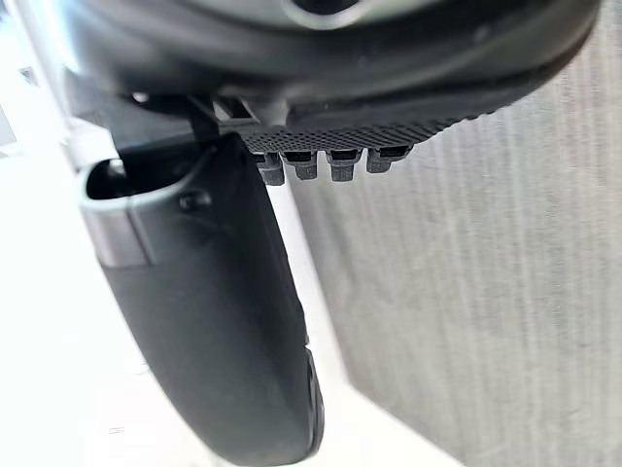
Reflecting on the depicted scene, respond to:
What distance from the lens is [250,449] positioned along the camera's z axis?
0.238 feet

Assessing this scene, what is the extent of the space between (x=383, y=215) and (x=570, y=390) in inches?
25.03

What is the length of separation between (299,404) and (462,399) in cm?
112.1

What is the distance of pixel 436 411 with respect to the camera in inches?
42.49

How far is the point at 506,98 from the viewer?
0.211 ft

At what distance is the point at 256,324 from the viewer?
63 mm

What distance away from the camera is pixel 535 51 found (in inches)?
2.22

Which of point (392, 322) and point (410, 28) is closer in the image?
point (410, 28)

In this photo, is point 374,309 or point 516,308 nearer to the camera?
point 516,308

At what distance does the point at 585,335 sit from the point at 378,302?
0.62m

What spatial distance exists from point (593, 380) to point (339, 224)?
2.720ft

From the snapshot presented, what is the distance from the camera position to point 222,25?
0.05 metres

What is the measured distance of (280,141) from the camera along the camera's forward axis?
0.09 meters

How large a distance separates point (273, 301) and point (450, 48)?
6.2 cm

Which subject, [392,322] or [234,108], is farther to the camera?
[392,322]

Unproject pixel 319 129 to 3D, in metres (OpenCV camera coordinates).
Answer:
(0.001, -0.030, 0.083)

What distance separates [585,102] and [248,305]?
679mm

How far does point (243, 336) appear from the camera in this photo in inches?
2.42

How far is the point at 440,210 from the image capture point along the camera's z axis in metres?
0.78

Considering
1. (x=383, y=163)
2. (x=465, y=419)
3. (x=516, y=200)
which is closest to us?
(x=383, y=163)

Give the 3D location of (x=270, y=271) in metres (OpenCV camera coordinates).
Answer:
(-0.010, 0.008, 0.066)

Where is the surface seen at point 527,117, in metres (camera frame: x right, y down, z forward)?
(0.406, -0.231, 0.560)

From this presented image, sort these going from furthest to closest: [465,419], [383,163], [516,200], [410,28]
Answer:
[465,419], [516,200], [383,163], [410,28]
